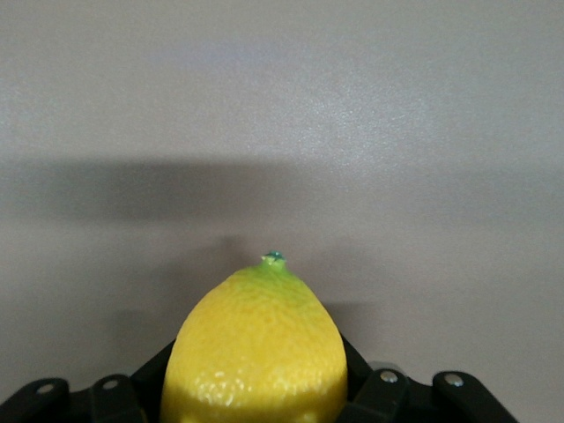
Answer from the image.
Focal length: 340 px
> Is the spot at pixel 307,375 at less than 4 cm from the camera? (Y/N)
N
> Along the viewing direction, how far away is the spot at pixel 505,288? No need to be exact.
17 cm
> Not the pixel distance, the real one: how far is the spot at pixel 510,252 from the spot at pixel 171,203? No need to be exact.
17 cm
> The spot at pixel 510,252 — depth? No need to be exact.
17 cm
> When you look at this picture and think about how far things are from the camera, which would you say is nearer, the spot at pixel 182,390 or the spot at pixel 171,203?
The spot at pixel 182,390
